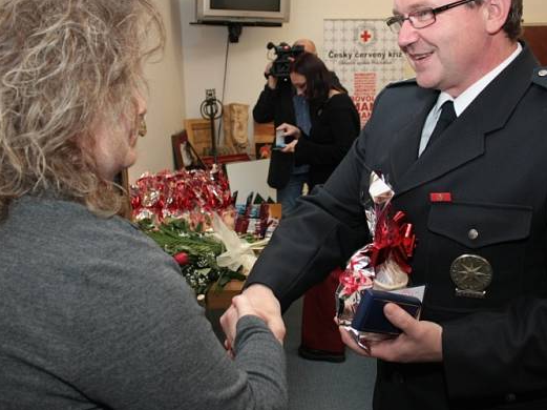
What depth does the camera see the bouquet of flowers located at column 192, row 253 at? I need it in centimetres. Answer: 208 centimetres
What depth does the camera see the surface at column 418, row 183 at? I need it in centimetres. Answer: 140 centimetres
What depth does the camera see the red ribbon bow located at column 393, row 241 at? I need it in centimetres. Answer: 135 centimetres
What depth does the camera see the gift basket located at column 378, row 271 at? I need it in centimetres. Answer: 136 centimetres
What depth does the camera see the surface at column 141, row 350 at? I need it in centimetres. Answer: 98 centimetres
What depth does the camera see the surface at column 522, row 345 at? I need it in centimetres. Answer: 127 centimetres
